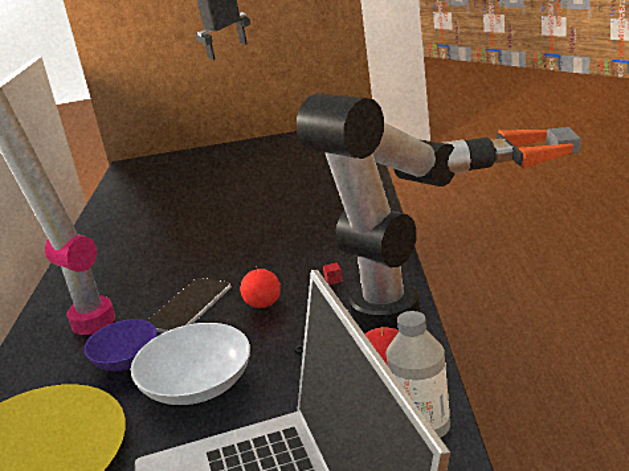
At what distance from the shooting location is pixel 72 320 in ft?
3.776

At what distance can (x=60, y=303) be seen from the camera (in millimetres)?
1269

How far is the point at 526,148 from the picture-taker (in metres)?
1.309

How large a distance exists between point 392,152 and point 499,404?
0.957 meters

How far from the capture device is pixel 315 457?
0.841 meters

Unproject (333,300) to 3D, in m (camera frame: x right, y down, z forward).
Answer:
(0.019, 0.069, 0.778)

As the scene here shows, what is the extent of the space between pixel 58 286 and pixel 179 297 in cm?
27.8

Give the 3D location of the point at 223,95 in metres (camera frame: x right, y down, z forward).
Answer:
(-0.238, -0.366, 1.888)

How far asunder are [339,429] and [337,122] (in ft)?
1.188

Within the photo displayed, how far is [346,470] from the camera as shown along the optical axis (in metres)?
0.758

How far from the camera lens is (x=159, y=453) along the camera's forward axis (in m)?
0.874

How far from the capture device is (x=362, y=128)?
3.000 ft

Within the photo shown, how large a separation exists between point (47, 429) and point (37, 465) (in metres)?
0.068

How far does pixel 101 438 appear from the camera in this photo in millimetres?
912

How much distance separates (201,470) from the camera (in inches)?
33.10

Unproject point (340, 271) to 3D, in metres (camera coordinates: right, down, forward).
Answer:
(0.041, 0.059, 1.199)
